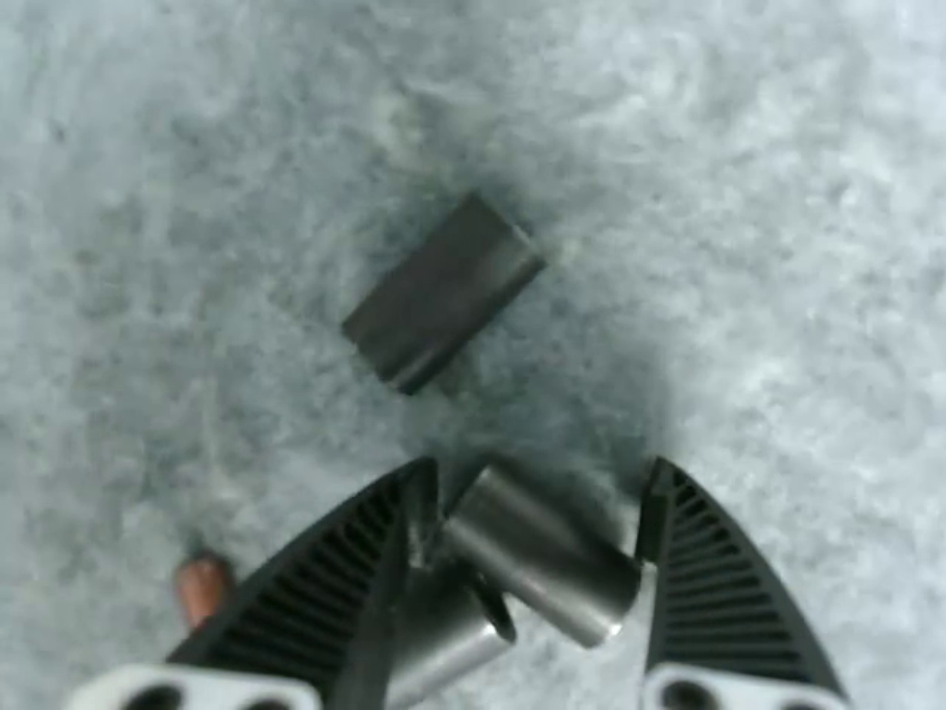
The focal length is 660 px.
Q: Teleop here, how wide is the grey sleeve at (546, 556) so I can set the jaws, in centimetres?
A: 1.5
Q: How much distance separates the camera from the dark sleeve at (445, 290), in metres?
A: 0.106
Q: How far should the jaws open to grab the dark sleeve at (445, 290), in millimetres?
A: 16
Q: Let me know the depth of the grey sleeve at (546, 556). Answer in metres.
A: 0.106
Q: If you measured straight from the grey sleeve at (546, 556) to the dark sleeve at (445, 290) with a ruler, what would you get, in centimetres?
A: 4.5
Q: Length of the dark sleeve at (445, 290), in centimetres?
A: 3.2
